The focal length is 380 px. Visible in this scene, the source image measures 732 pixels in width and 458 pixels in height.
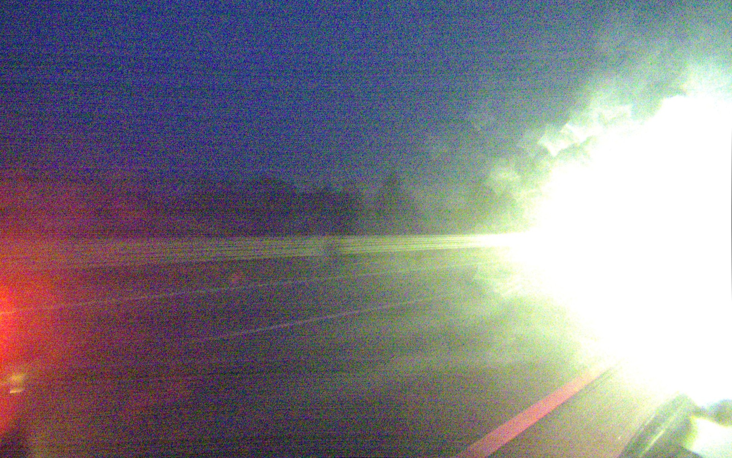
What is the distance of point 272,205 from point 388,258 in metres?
55.3

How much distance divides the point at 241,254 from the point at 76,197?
10670 mm

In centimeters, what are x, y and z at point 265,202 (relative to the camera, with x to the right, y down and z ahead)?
(-1773, -385, 6993)

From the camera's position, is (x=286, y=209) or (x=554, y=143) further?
(x=286, y=209)

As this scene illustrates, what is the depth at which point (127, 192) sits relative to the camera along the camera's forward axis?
2.59 meters

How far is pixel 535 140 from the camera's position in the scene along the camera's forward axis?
259 centimetres

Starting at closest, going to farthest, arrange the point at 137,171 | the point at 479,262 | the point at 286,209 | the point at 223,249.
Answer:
the point at 137,171 → the point at 223,249 → the point at 479,262 → the point at 286,209

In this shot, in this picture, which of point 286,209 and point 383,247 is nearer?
point 383,247

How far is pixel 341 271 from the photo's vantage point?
12.5m

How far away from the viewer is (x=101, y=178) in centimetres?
247

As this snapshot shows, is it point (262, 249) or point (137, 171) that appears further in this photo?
point (262, 249)

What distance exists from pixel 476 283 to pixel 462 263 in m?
4.68

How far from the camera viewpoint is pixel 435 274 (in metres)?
11.5

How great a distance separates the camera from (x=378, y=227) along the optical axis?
32.9 meters

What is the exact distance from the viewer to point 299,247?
14.2 m

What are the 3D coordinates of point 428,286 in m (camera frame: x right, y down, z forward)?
(1.66, 1.46, 9.37)

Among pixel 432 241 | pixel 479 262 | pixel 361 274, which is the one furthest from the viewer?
pixel 432 241

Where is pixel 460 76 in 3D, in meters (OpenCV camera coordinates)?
(0.31, -0.45, 1.20)

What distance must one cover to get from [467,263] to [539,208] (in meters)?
51.5

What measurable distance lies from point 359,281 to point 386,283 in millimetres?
879

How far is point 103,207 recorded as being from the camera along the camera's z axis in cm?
246

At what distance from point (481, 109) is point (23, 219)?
8.18ft

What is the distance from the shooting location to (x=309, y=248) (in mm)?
14458
